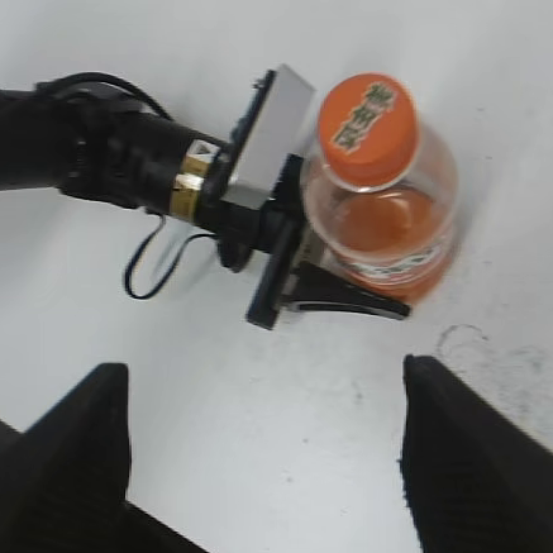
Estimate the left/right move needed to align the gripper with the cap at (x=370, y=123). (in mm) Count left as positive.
-31
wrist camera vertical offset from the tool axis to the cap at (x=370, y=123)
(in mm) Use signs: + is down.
-40
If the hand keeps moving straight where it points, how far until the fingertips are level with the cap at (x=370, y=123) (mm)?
81
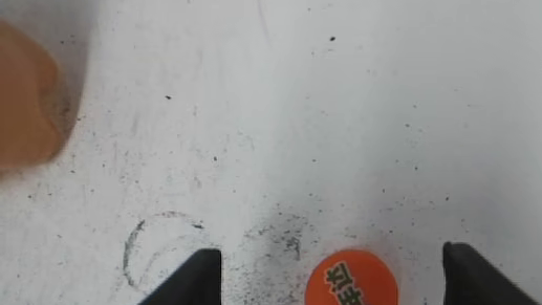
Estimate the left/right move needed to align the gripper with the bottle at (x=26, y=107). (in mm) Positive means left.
90
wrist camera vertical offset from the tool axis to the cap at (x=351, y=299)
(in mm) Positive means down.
22
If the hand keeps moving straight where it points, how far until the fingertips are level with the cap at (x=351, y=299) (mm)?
26
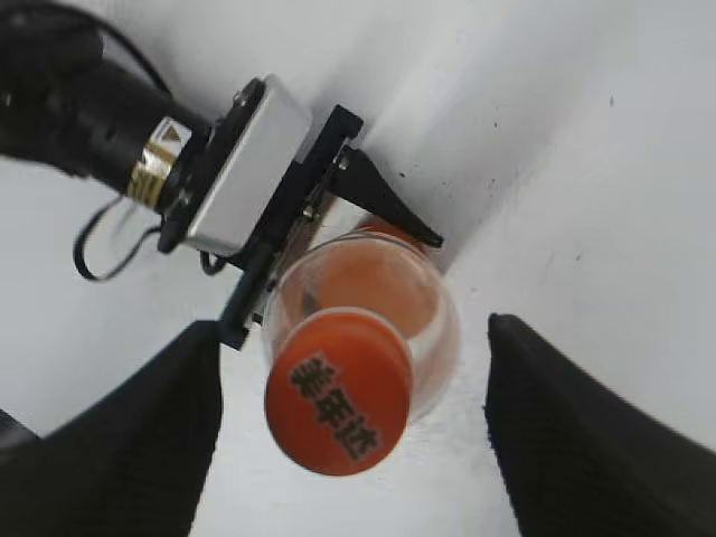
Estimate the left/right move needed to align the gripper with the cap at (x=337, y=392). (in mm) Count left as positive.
4
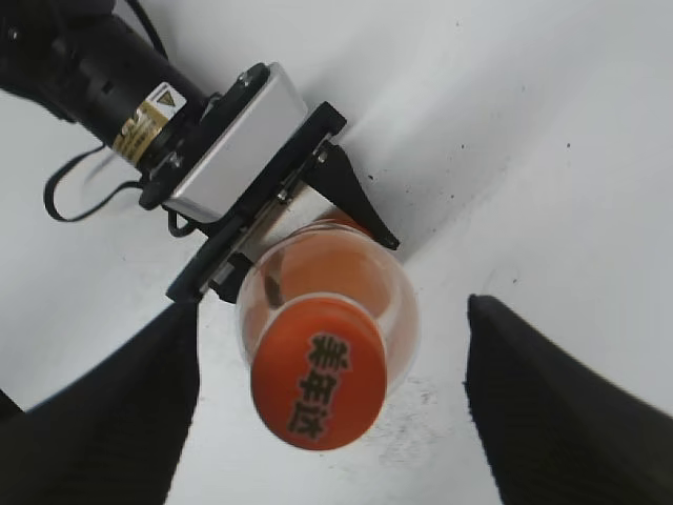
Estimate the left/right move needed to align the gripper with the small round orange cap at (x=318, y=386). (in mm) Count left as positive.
4
